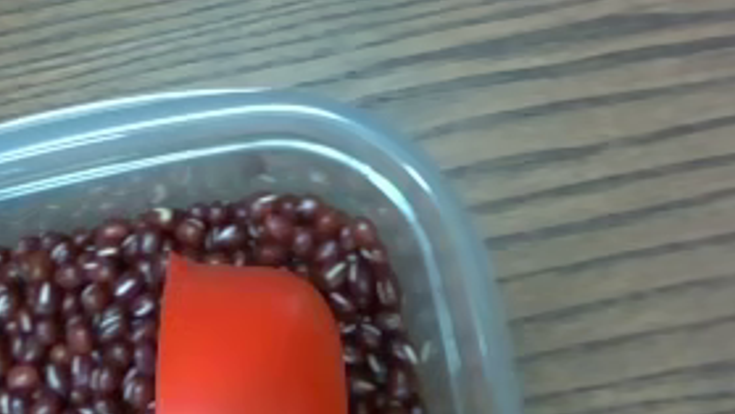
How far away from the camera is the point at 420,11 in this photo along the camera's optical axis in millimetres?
238

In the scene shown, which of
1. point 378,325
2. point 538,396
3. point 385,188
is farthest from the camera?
point 538,396

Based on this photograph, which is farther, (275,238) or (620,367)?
(620,367)

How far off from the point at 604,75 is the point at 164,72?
0.11 metres

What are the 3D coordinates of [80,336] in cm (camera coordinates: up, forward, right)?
(-2.8, 17.9, -6.3)

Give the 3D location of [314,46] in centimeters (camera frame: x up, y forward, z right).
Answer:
(4.2, 23.6, -1.5)

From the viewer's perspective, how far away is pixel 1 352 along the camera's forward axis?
17.8 centimetres

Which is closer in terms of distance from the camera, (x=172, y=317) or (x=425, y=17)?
(x=172, y=317)

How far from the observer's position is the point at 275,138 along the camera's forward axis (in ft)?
0.54

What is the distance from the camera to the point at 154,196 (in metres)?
0.18

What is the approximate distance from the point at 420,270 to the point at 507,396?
0.03 meters

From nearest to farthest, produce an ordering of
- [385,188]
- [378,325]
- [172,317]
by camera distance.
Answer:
1. [172,317]
2. [385,188]
3. [378,325]

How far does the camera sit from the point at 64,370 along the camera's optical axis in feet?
0.58

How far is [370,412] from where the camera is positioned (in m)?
0.18

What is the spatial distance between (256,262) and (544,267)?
3.14 inches

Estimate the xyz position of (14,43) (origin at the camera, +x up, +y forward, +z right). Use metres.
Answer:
(0.047, 0.232, -0.099)

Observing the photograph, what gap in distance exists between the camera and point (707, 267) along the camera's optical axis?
0.23m

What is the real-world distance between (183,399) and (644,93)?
16.1cm

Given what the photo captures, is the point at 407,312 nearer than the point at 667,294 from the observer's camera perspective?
Yes

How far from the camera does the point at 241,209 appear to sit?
0.623 feet

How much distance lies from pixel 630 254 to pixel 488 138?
0.04 meters

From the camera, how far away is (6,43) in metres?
0.23
